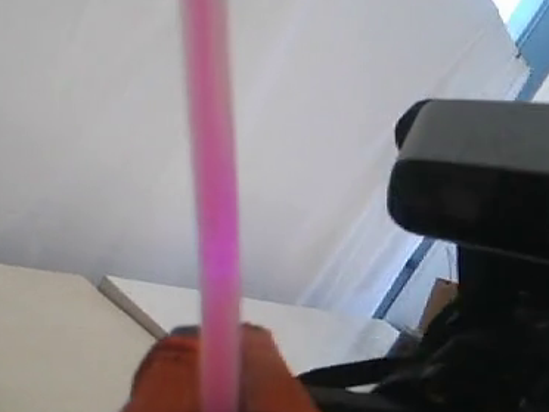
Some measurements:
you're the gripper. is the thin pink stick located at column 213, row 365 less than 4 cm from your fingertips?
yes

